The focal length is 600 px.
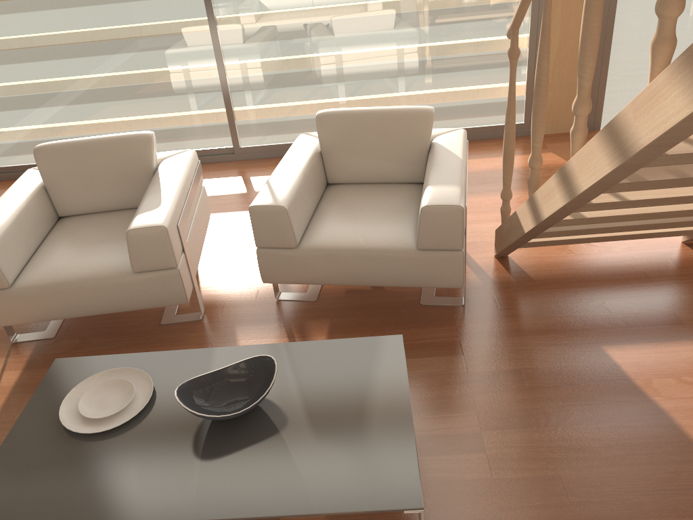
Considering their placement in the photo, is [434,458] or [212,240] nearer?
[434,458]

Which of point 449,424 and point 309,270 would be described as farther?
point 309,270

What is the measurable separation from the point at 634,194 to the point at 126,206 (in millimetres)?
2279

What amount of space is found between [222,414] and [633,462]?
131cm

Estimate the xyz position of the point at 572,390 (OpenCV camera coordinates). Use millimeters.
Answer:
(837, 482, 2219)

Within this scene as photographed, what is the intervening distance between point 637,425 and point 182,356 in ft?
5.23

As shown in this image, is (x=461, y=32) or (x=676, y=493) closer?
(x=676, y=493)

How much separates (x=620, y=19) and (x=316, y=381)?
11.4 feet

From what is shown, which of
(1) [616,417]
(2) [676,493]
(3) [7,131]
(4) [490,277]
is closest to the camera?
(2) [676,493]

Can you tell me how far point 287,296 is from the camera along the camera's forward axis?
9.53 feet

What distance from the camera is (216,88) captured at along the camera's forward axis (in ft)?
14.0

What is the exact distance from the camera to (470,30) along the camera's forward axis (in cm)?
404

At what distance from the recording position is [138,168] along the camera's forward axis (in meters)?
2.92

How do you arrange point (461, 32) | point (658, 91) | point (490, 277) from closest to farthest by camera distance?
point (658, 91) → point (490, 277) → point (461, 32)

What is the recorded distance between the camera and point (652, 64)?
4.14 feet

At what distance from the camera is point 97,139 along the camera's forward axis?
2.90 metres

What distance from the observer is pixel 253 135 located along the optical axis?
4424mm

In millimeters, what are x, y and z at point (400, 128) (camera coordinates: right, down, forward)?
(260, -625, 2866)

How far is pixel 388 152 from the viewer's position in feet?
9.53

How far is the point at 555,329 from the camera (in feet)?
8.28

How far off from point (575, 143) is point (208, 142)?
3.24 m

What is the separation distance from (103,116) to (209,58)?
92 centimetres

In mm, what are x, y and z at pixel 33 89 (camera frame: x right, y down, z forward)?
(-2233, -1219, 4281)
